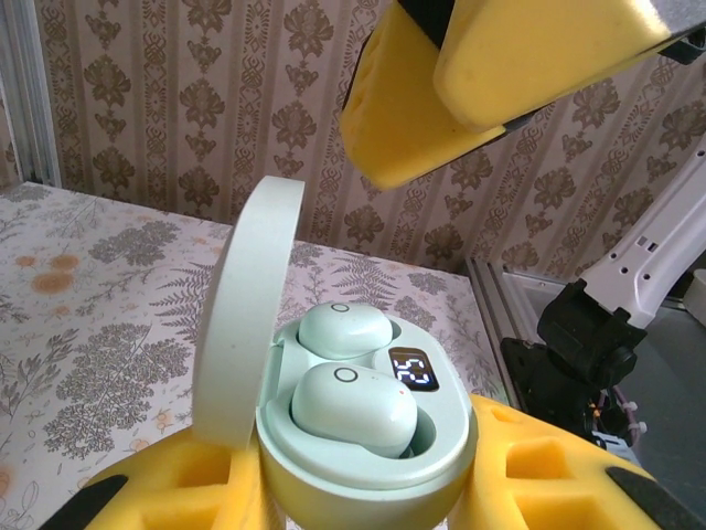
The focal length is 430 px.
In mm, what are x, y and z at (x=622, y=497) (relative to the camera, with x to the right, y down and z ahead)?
(35, 30, 56)

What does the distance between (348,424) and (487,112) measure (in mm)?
65

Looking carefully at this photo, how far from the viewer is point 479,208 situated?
0.71 metres

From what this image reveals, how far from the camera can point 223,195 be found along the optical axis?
0.72m

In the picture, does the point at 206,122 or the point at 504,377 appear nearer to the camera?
the point at 504,377

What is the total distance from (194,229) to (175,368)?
0.28 meters

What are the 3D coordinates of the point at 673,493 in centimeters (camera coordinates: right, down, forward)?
(32.0, 23.0, 43.1)

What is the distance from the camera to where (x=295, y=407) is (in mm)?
71

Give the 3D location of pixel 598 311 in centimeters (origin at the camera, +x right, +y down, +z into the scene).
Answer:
(23.4, 4.5, 41.2)

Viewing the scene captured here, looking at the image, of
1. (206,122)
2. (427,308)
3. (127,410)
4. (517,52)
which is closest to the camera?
(517,52)

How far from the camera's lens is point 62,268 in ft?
1.65

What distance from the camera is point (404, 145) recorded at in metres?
0.13

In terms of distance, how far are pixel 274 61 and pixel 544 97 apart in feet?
1.98

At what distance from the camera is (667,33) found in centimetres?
7.9

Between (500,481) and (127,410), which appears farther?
(127,410)

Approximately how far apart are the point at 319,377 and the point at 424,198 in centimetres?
65.6

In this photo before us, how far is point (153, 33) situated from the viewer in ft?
1.96

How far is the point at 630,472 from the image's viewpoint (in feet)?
0.20

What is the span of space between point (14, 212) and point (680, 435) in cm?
88.9

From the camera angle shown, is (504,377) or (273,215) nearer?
(273,215)

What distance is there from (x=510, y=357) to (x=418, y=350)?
491 millimetres

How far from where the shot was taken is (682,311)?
0.77 m

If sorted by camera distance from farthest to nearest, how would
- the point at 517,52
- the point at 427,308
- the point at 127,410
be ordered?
the point at 427,308 → the point at 127,410 → the point at 517,52
